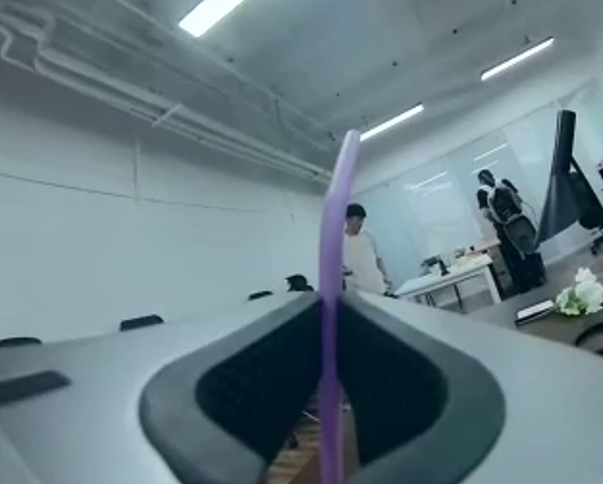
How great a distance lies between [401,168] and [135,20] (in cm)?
457.4

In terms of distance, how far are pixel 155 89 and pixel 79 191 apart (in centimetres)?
137.8

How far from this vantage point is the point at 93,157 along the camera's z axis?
218.8 centimetres

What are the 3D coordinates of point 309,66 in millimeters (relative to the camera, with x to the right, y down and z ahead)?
(58, -2344, 3448)

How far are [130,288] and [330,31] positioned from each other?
3405 mm

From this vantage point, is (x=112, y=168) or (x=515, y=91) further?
(x=515, y=91)

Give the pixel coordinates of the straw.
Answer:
(336, 230)

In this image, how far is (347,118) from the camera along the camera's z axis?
4.699 metres

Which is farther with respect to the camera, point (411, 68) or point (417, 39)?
point (411, 68)

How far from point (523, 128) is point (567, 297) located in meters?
4.637

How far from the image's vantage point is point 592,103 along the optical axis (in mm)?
3014

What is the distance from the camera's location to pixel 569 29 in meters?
2.791

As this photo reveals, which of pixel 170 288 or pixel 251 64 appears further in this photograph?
pixel 251 64

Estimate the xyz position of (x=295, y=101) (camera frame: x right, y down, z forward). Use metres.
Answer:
(-0.131, -2.174, 4.189)

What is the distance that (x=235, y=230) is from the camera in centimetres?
343.0

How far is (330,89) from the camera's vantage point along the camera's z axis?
409.4 cm

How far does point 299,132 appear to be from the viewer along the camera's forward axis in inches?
169.69

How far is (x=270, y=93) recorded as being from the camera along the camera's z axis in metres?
2.856
